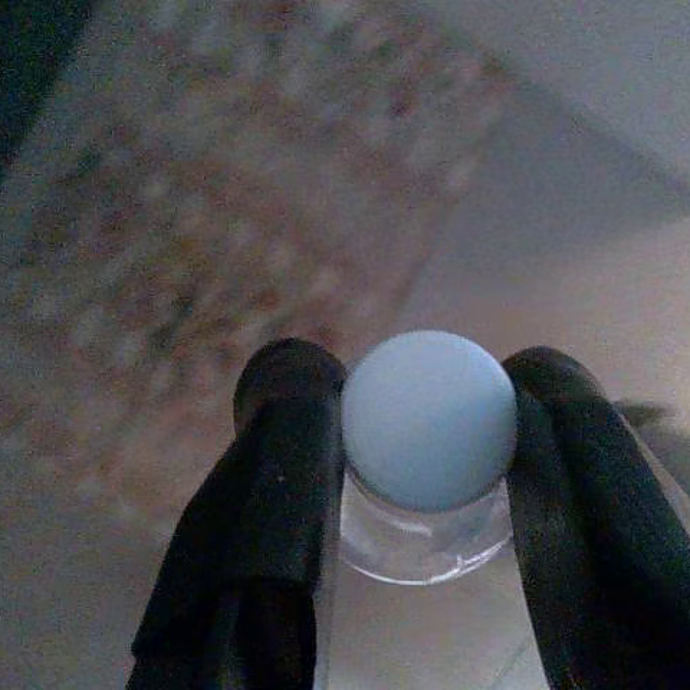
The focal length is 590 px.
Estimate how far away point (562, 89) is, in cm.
62.0
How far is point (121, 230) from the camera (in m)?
0.676
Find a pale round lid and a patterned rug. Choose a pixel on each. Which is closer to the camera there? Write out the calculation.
Pale round lid: pixel (429, 401), depth ≈ 8.7 cm
Patterned rug: pixel (276, 154), depth ≈ 66.2 cm
Compare the depths: 8.7 < 66.2
Answer: pale round lid
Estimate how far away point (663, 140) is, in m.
0.591
